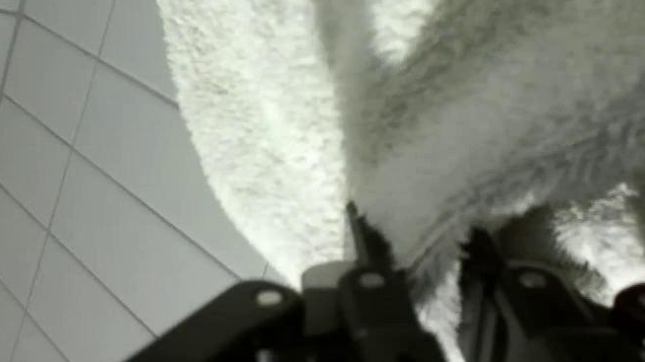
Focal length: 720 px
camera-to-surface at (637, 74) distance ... 0.13 m
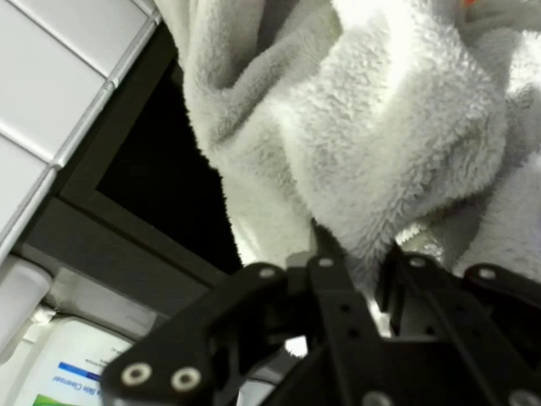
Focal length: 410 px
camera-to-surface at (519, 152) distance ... 0.15 m
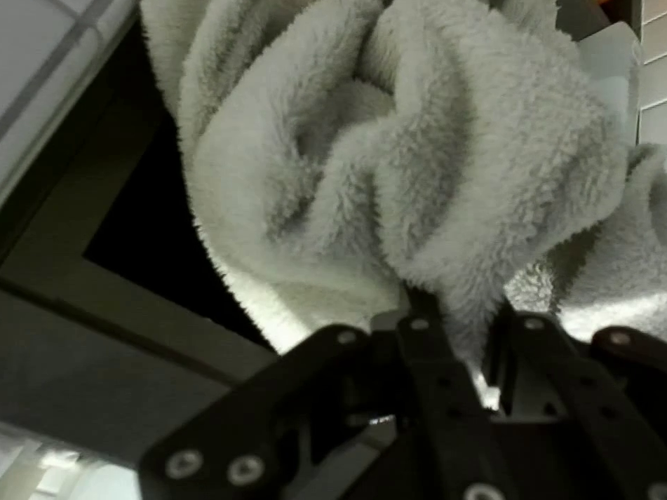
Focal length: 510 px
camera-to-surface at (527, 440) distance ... 0.09 m
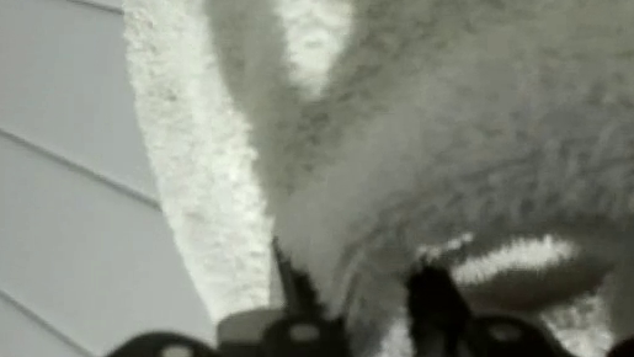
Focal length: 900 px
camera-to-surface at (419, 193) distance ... 0.14 m
